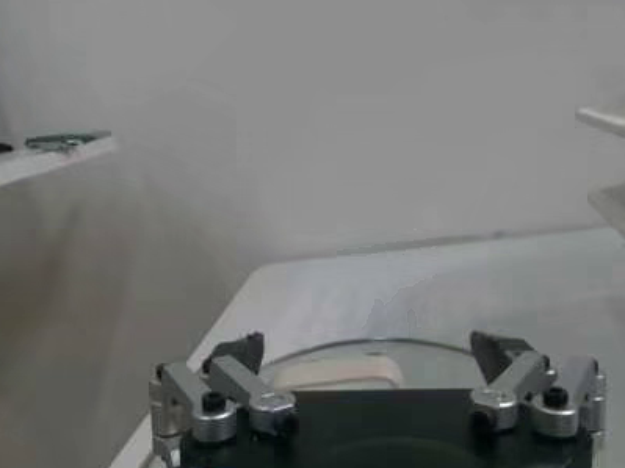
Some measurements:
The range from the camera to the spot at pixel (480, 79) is 603 mm.
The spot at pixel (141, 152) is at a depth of 719 mm.
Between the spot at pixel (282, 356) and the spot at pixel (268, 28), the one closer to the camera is the spot at pixel (282, 356).
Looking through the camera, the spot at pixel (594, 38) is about 564 mm away.
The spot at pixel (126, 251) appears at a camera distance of 768 mm.
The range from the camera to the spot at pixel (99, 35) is 681 mm.
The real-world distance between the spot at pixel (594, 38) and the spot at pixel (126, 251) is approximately 677 mm.
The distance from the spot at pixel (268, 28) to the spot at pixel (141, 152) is 244 mm.
